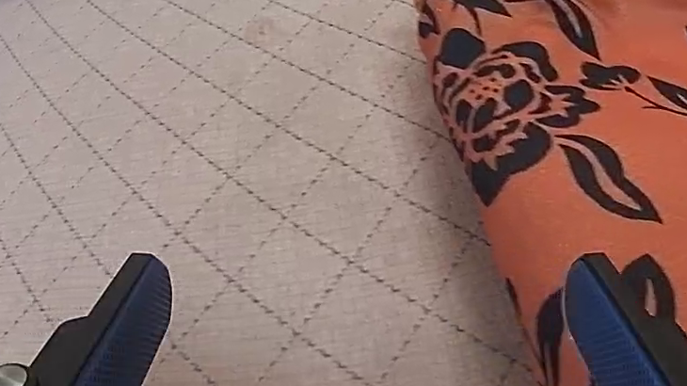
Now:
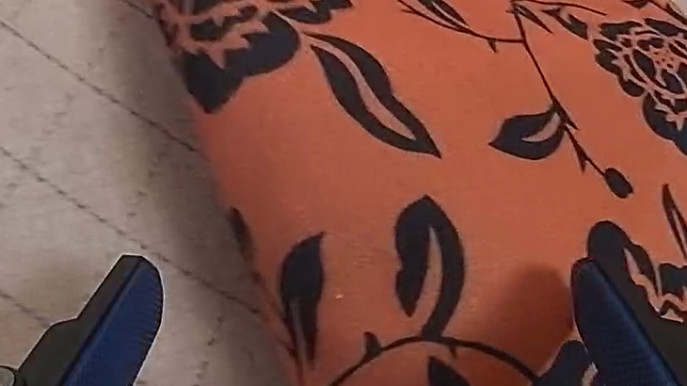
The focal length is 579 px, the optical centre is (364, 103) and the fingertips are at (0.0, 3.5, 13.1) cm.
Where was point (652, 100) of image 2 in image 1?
out of view
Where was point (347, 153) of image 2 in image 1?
[583, 225]
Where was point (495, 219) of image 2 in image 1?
out of view
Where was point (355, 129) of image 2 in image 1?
[591, 205]
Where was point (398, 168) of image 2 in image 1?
[624, 234]
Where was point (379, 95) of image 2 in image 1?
[613, 177]
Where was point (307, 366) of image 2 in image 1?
out of view
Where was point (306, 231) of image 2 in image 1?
[550, 289]
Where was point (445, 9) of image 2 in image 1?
out of view
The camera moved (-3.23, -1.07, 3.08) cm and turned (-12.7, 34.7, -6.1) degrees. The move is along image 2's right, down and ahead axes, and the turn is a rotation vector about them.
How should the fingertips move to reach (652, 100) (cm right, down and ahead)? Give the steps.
In image 1: out of view, so can't triangulate
Depth ~ 18.5 cm
Right of the camera ~ 10.1 cm
Down from the camera ~ -0.1 cm
Offset = (right, down, depth) - fingertips = (10.1, -0.1, 18.5) - (0.0, 3.5, 13.1) = (10.1, -3.6, 5.4) cm
Between the fingers? no
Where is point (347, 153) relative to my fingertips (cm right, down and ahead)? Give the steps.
In image 1: (583, 225)
Lens distortion: too large to triangulate
Depth ~ 12.0 cm
Right of the camera = (x - centre x) * depth / focal length = (347 - 364) * 12.0 / 579 = -0.4 cm
Down from the camera = (y - centre y) * depth / focal length = (153 - 103) * 12.0 / 579 = 1.0 cm
Offset = (right, down, depth) - fingertips = (-0.4, 1.0, 12.0) - (0.0, 3.5, 13.1) = (-0.4, -2.5, -1.1) cm
Between the fingers? no
